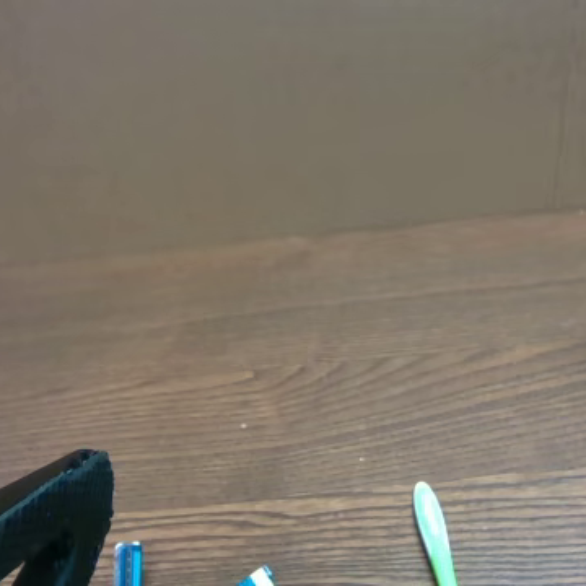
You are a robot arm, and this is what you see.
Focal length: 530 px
my fingertips and the toothbrush: how far apart?
[1] 31.2 centimeters [2] 12.9 centimeters [3] 20.0 centimeters

3

